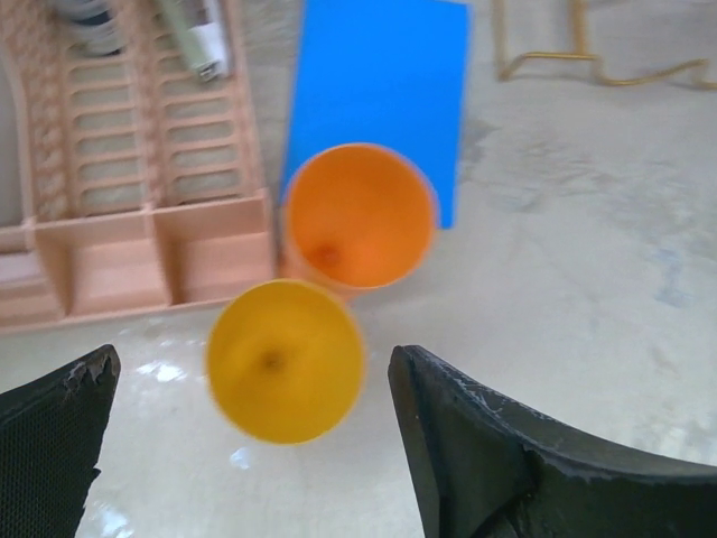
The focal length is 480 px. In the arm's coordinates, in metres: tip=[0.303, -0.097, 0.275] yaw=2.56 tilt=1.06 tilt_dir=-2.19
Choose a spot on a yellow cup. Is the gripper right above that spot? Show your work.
Yellow cup: at (283, 348)
Spot straight below the gripper: (260, 371)
Error right in the picture ≈ 0.016 m
Error up in the picture ≈ 0.017 m
Picture right, in the arm's axes = (cos(yaw), sin(yaw)) = (cos(2.56), sin(2.56)) = (-0.836, 0.549)
Picture up, in the arm's axes = (-sin(yaw), cos(yaw)) = (-0.549, -0.836)
Move = error right × picture right + error up × picture up = 0.016 × (-0.836, 0.549) + 0.017 × (-0.549, -0.836) = (-0.023, -0.005) m
New position = tip + move = (0.303, -0.097) + (-0.023, -0.005) = (0.280, -0.102) m
Distance to move = √((-0.023)² + (-0.005)²) = 0.024 m
Lined up (within 0.02 m)? 0.024 ≥ 0.02, so no
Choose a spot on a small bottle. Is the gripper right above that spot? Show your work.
Small bottle: at (102, 45)
Spot straight below the gripper: (260, 371)
Error right in the picture ≈ -0.147 m
Error up in the picture ≈ 0.287 m
Picture right, in the arm's axes = (cos(yaw), sin(yaw)) = (cos(2.56), sin(2.56)) = (-0.836, 0.549)
Picture up, in the arm's axes = (-sin(yaw), cos(yaw)) = (-0.549, -0.836)
Move = error right × picture right + error up × picture up = -0.147 × (-0.836, 0.549) + 0.287 × (-0.549, -0.836) = (-0.035, -0.321) m
New position = tip + move = (0.303, -0.097) + (-0.035, -0.321) = (0.268, -0.418) m
Distance to move = √((-0.035)² + (-0.321)²) = 0.323 m
Lined up (within 0.02 m)? 0.323 ≥ 0.02, so no
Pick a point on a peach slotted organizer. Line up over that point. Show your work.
Peach slotted organizer: at (112, 168)
Spot straight below the gripper: (260, 371)
Error right in the picture ≈ -0.133 m
Error up in the picture ≈ 0.177 m
Picture right, in the arm's axes = (cos(yaw), sin(yaw)) = (cos(2.56), sin(2.56)) = (-0.836, 0.549)
Picture up, in the arm's axes = (-sin(yaw), cos(yaw)) = (-0.549, -0.836)
Move = error right × picture right + error up × picture up = -0.133 × (-0.836, 0.549) + 0.177 × (-0.549, -0.836) = (0.014, -0.221) m
New position = tip + move = (0.303, -0.097) + (0.014, -0.221) = (0.317, -0.318) m
Distance to move = √(0.014² + (-0.221)²) = 0.221 m
Lined up before moving (within 0.02 m)? 0.221 ≥ 0.02, so no
